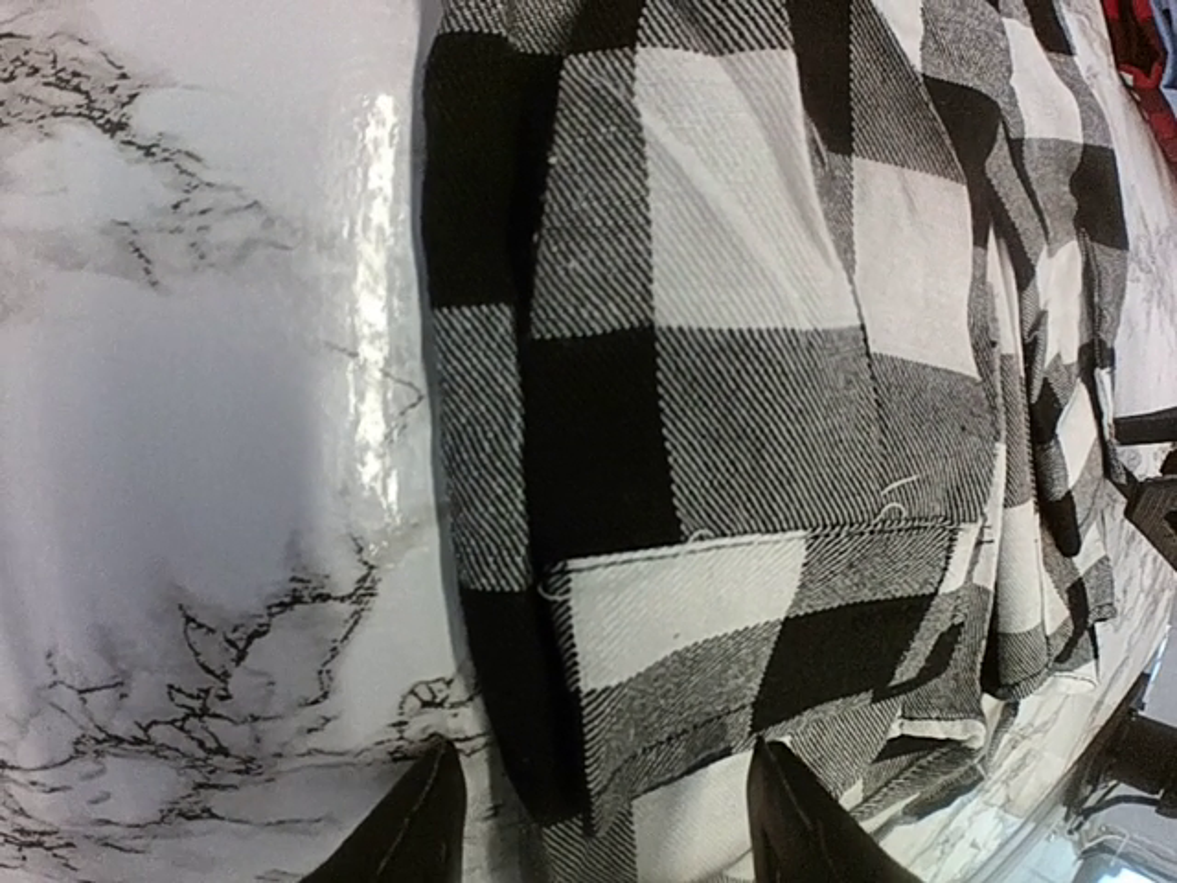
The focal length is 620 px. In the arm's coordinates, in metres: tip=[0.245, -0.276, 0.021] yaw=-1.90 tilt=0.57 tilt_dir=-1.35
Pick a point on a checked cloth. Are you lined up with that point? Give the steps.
Checked cloth: pixel (775, 262)
Going straight down, the gripper lands at: (605, 776)
Error right in the picture ≈ 0.020 m
Error up in the picture ≈ 0.080 m
Picture right, in the arm's axes = (cos(yaw), sin(yaw)) = (cos(-1.90), sin(-1.90)) = (-0.323, -0.946)
Picture up, in the arm's axes = (-sin(yaw), cos(yaw)) = (0.946, -0.323)
Move = error right · picture right + error up · picture up = 0.020 · (-0.323, -0.946) + 0.080 · (0.946, -0.323) = (0.069, -0.045) m
Goal = tip + move = (0.245, -0.276) + (0.069, -0.045) = (0.314, -0.321) m
Distance to move = √(0.069² + (-0.045)²) = 0.082 m
Lined up (within 0.02 m)? 0.082 ≥ 0.02, so no
